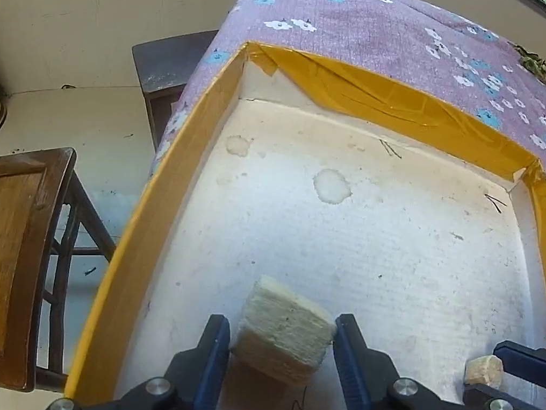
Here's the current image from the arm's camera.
> Any idea how wide the large pale chunk near 283,332 is? Tell me briefly.
That'd be about 32 mm.
> Estimate the distance between the camera and the large pale chunk near 283,332. Tell me briefly.
Looks like 109 mm.
> depth of the purple flowered cloth near 402,38
Tell me briefly.
Roughly 312 mm from the viewpoint.
